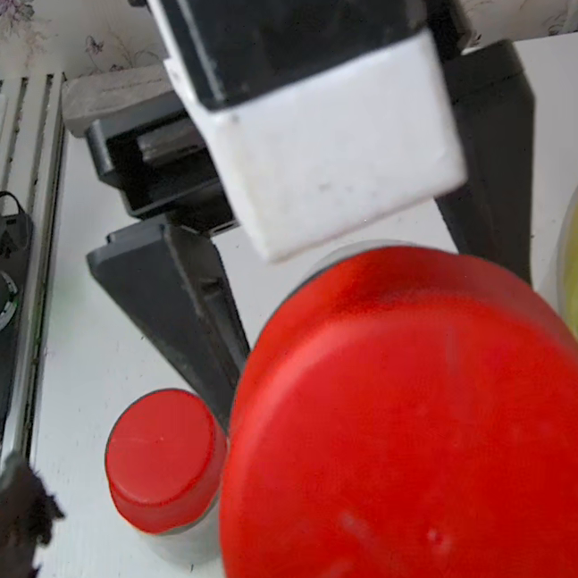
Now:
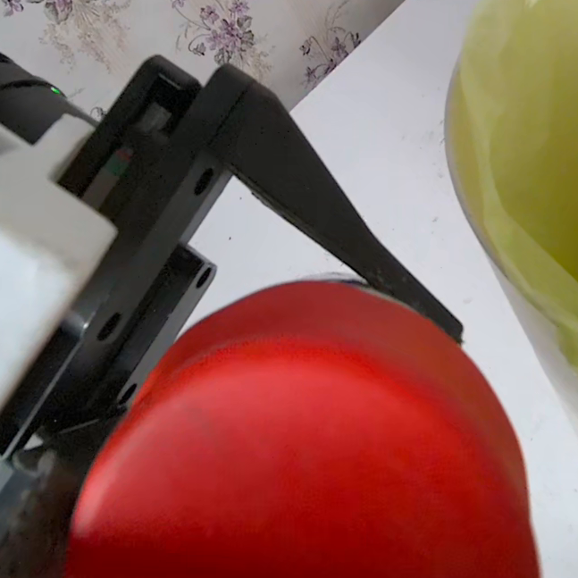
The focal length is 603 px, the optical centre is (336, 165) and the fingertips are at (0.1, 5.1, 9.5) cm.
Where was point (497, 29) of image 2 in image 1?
out of view
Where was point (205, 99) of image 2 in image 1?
[483, 57]
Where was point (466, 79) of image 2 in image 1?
out of view
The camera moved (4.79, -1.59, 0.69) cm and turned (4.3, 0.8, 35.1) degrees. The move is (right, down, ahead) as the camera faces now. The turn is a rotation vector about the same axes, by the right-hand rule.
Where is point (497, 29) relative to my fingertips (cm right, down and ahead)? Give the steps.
Match in image 1: out of view, so can't triangulate
Estimated depth ≈ 28.7 cm
Right of the camera ≈ 7.7 cm
Down from the camera ≈ -6.0 cm
Offset = (right, down, depth) - fingertips = (7.7, -6.0, 28.7) - (0.1, 5.1, 9.5) = (7.6, -11.1, 19.2) cm
Is that point where the fingertips would close? no
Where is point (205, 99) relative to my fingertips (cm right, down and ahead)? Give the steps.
Match in image 1: (483, 57)
Lens distortion: small
With the camera's turn undone = (483, 57) rotated by (-4.3, -0.8, -35.1) degrees = (399, 40)
Disparity in x = 399 - 205 = 194 px
Pixels from centre = 399 - 336 = 63 px
Depth = (focal length · move right - pixels from centre · move ahead) / disparity = (603 · 4.79 - 63 · 0.69) / 194 = (2888.37 - 43.47) / 194 = 2844.9 / 194 = 14.7 cm
Right of the camera = (x - centre x) · depth / focal length = (205 - 336) · 14.7 / 603 = -3.2 cm
Down from the camera = (y - centre y) · depth / focal length = (99 - 165) · 14.7 / 603 = -1.6 cm
Offset = (right, down, depth) - fingertips = (-3.2, -1.6, 14.7) - (0.1, 5.1, 9.5) = (-3.3, -6.7, 5.2) cm
Is that point where the fingertips would close? no
